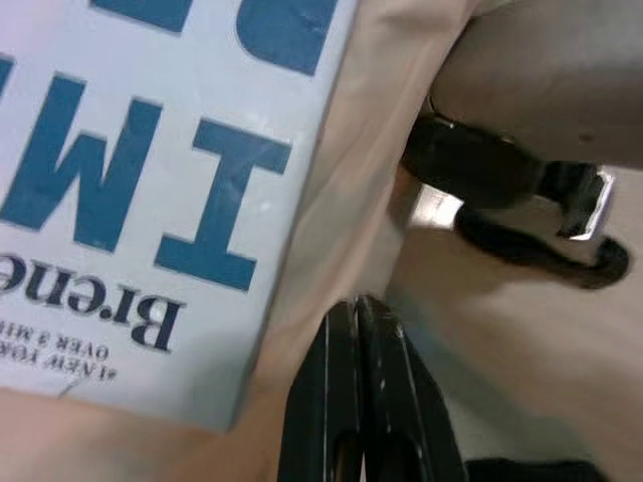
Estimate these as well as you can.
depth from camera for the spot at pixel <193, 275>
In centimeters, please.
8.3 centimeters from the camera.

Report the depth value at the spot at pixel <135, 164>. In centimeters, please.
The spot at pixel <135, 164> sits about 8.3 centimeters away.

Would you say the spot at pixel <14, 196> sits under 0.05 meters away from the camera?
no

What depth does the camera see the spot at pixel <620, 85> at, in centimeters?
The camera is 12.8 centimeters from the spot at pixel <620, 85>.

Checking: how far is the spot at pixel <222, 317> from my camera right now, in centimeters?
It's about 8.4 centimeters away.

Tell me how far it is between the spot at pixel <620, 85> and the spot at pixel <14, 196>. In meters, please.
Straight line: 0.168 meters.

